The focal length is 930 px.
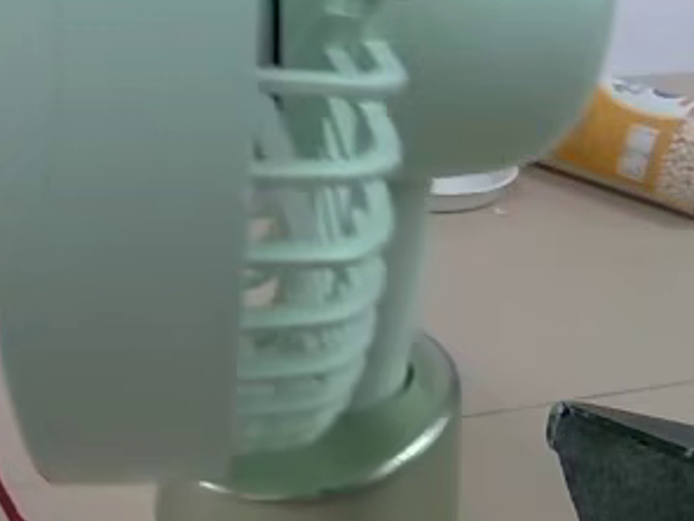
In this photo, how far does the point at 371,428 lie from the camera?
15.7 centimetres

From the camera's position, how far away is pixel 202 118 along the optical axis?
6.9 cm

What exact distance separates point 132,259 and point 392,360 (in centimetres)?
8.6

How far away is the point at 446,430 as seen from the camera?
166 millimetres

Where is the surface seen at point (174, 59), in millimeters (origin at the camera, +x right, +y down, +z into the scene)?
(-13, -15, 68)

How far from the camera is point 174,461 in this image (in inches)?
3.73

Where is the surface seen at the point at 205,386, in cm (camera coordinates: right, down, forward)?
(-1.3, 1.2, 8.5)

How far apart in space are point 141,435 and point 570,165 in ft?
1.540

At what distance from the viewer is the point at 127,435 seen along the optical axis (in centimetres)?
8.9

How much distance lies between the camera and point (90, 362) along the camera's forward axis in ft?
0.263

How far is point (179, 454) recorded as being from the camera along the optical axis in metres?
0.094

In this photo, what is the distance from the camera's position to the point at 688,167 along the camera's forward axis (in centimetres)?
49.4

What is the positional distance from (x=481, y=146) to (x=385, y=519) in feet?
0.222

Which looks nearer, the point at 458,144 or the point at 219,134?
the point at 219,134

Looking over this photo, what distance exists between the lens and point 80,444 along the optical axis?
9.0cm

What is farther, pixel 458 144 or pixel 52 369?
pixel 458 144

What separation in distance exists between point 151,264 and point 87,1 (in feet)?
0.066

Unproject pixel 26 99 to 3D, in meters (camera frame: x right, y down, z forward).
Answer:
(-0.024, -0.012, 0.068)

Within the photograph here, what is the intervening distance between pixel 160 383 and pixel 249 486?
0.250ft

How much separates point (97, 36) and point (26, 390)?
3.4 centimetres
